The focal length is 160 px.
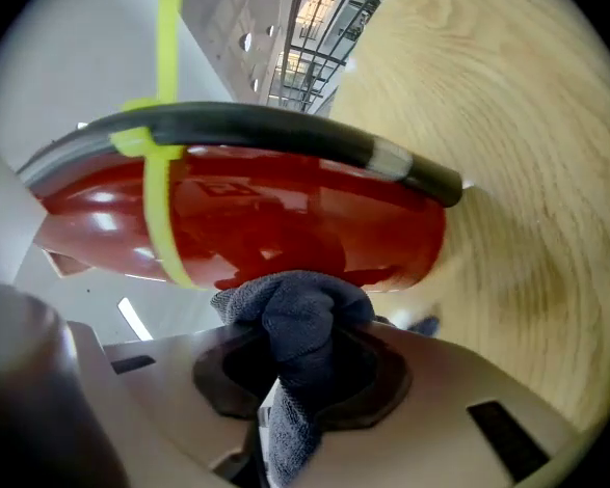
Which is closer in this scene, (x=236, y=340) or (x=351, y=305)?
(x=236, y=340)

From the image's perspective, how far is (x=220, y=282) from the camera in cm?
9.8

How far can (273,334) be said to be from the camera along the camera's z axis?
76mm

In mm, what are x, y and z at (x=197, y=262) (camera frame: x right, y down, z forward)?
(-65, 12, 85)

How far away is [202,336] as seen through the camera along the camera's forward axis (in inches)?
2.52

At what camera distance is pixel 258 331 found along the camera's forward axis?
0.077m

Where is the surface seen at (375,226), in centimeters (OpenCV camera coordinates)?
(4.5, -1.1, 9.5)

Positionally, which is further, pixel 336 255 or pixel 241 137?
pixel 336 255

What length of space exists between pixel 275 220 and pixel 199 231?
4.3 centimetres

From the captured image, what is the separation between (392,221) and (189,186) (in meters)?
0.114

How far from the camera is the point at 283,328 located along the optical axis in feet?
0.249

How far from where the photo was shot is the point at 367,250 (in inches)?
3.82

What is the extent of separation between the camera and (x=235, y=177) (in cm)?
7.2

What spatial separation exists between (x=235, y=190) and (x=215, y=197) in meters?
0.011

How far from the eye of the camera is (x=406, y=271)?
0.108m

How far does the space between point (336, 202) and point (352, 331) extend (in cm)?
7.1

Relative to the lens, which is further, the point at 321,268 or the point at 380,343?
the point at 321,268

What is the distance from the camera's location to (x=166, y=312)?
10.388ft

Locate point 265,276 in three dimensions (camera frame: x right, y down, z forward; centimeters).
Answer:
(-2.3, 2.0, 9.1)

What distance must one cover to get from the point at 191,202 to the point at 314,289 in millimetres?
81
